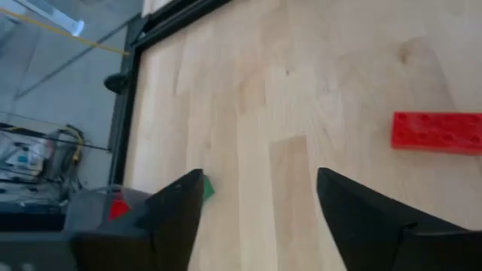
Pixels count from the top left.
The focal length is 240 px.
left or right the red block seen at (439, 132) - Right
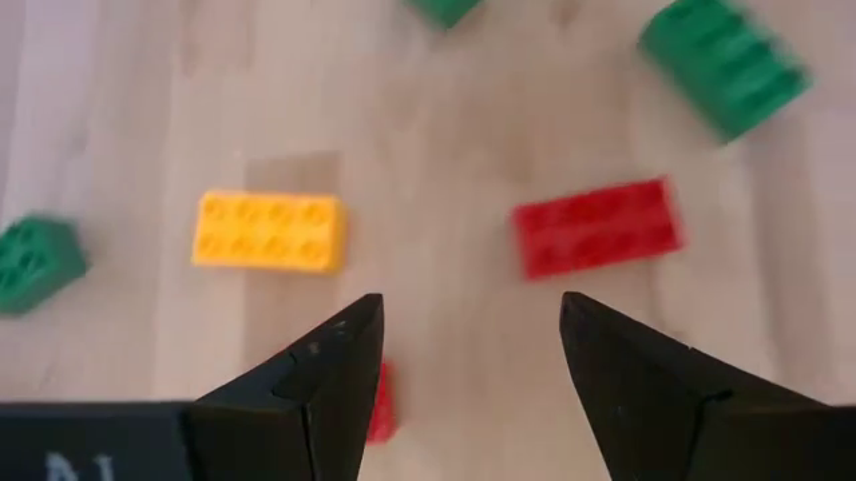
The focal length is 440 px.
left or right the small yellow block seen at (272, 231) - Left
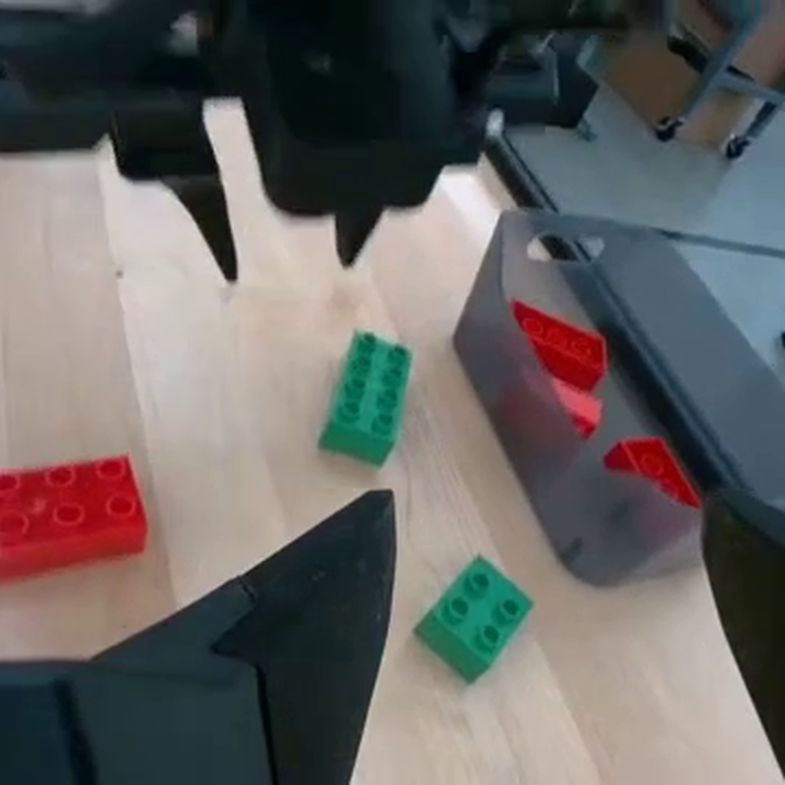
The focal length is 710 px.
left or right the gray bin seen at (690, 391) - Right
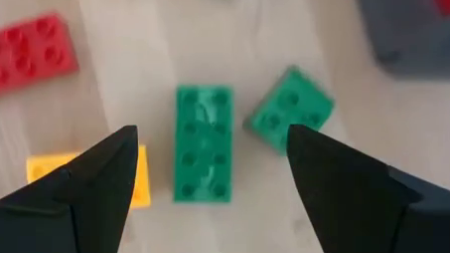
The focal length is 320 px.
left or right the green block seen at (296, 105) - Right
